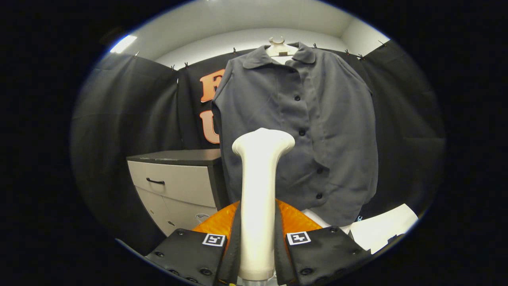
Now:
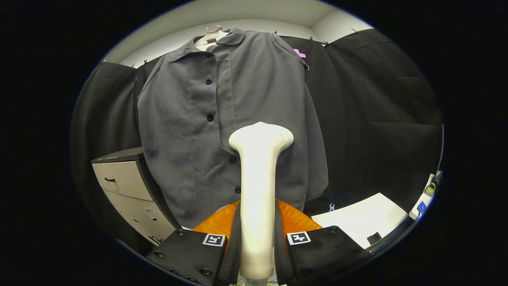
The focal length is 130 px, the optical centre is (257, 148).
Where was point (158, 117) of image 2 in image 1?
[241, 125]
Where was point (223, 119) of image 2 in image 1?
[313, 135]
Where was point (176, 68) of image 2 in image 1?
[256, 76]
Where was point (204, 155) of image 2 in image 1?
[295, 165]
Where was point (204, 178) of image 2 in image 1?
[289, 186]
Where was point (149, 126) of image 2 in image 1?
[231, 132]
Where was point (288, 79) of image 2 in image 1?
[361, 104]
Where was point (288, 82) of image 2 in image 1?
[362, 107]
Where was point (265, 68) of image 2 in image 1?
[342, 92]
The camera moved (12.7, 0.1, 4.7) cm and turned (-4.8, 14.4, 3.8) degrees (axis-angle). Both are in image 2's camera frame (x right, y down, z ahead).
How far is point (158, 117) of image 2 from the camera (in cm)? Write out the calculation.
In image 1: (241, 125)
Lens distortion: too large to triangulate
Estimated depth: about 25.0 cm
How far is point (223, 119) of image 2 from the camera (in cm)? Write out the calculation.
In image 1: (313, 135)
Lens distortion: too large to triangulate
Estimated depth: about 25.7 cm
